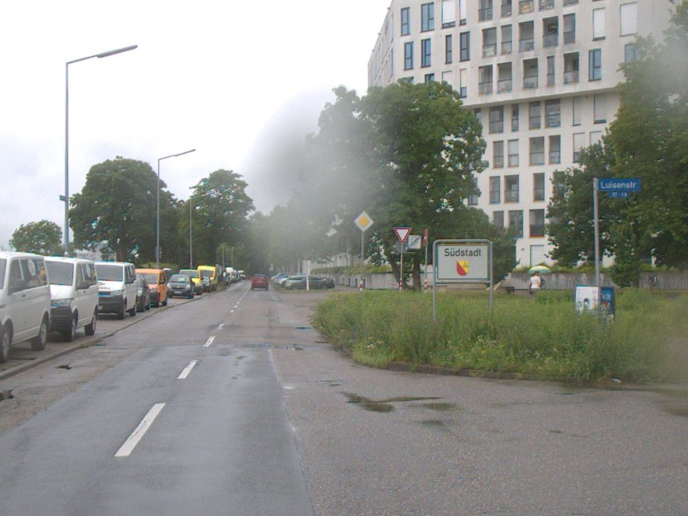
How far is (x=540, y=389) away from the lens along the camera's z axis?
43.4 ft

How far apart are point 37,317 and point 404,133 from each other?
3925 cm

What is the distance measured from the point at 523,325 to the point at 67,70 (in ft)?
71.9

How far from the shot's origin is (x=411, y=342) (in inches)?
647

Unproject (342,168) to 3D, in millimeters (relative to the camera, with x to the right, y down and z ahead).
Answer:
(-107, -5238, 60346)

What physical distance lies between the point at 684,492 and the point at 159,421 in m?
5.39

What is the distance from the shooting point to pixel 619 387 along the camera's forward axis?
14.4 meters

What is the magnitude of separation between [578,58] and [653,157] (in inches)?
1006

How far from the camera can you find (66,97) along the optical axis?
32.4m

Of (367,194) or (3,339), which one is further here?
(367,194)

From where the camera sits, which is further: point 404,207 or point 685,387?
point 404,207

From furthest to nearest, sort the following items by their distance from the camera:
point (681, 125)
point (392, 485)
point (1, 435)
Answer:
1. point (681, 125)
2. point (1, 435)
3. point (392, 485)

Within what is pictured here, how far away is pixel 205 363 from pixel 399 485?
32.0ft

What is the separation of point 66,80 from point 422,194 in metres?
27.9

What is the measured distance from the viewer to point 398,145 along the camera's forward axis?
5581 cm

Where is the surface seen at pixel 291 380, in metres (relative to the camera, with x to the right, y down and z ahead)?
(-0.77, 1.70, 14.29)

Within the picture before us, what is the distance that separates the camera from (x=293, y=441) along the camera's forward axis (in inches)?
345

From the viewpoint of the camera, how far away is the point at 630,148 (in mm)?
59695

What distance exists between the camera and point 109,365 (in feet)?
57.1

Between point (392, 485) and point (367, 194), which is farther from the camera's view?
point (367, 194)

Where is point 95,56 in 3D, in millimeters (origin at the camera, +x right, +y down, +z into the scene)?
(-8372, -6458, 32614)

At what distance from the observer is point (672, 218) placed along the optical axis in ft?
184

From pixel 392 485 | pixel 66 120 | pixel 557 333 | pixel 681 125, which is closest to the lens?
pixel 392 485
